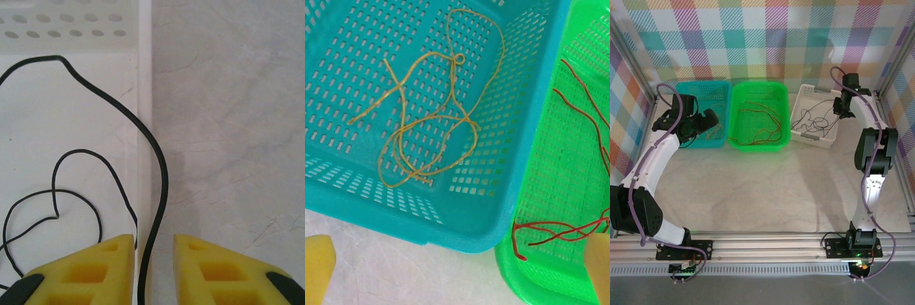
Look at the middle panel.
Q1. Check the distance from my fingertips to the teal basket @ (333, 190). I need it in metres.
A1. It measures 0.112m.

